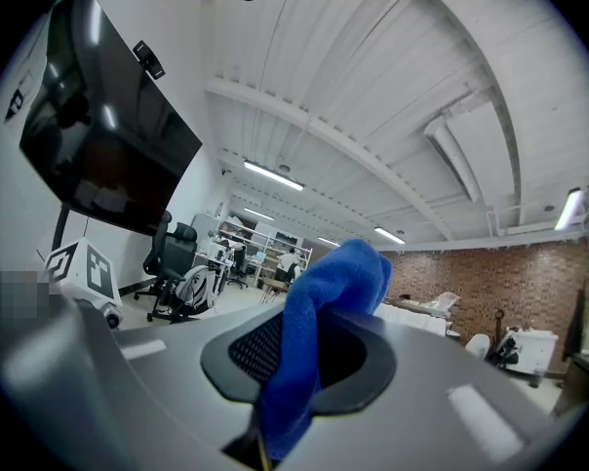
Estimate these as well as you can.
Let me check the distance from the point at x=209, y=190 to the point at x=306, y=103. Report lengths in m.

2.87 m

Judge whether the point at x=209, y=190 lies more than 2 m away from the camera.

yes

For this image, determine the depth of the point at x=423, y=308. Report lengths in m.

0.67 m

